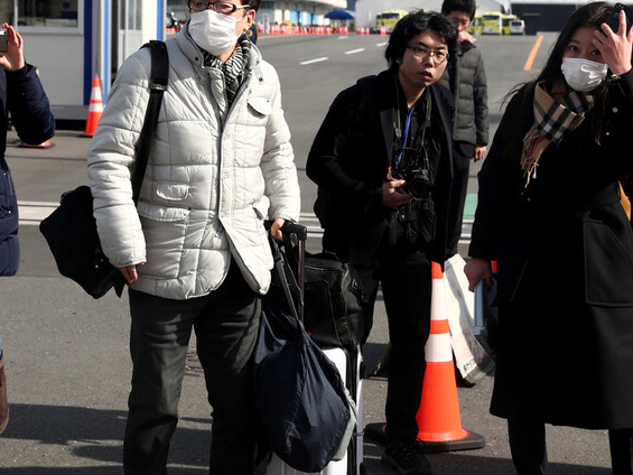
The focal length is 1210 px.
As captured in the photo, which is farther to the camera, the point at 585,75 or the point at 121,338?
the point at 121,338

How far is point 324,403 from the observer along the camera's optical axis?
3.80 meters

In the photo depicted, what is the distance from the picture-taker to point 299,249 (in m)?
4.08

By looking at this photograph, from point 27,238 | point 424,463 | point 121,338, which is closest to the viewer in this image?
point 424,463

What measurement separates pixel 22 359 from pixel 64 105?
11.1m

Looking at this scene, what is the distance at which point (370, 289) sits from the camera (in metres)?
4.69

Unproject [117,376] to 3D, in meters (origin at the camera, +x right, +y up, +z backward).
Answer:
(-0.97, -0.68, -5.93)

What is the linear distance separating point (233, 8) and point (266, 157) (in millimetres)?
566

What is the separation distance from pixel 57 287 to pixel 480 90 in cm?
301

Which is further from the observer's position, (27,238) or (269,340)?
(27,238)

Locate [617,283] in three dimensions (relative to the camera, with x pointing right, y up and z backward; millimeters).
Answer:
(978, -151, -3921)

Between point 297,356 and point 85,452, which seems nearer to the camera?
point 297,356

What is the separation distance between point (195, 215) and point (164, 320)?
351mm

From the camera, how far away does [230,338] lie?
13.0 ft

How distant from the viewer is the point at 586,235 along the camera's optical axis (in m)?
3.89

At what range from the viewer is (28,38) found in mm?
16892

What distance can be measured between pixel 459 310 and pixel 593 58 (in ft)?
7.91

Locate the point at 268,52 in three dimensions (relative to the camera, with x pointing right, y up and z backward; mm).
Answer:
(-1501, 5782, -37814)

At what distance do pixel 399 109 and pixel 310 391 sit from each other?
135cm

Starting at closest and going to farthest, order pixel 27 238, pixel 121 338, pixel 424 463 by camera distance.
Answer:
1. pixel 424 463
2. pixel 121 338
3. pixel 27 238

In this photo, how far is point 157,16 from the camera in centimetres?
1901

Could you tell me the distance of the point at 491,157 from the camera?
4221 mm

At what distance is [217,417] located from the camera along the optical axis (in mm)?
4031
